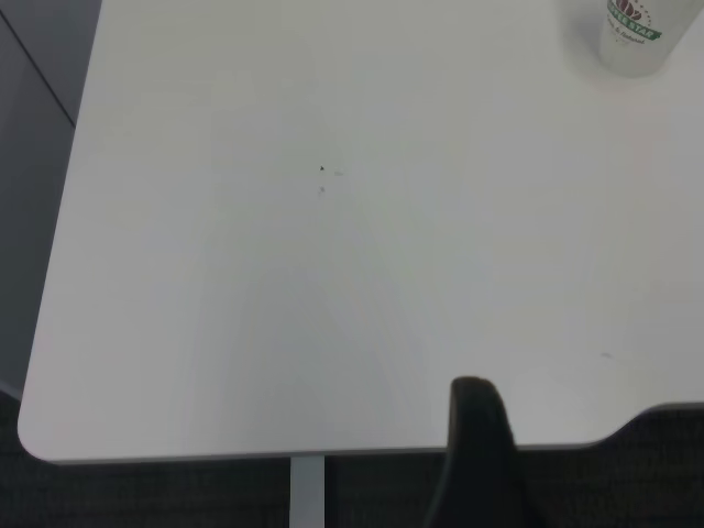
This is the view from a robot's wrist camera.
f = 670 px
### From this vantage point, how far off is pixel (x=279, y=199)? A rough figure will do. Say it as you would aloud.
Fifty-five centimetres

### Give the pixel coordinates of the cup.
(x=637, y=36)

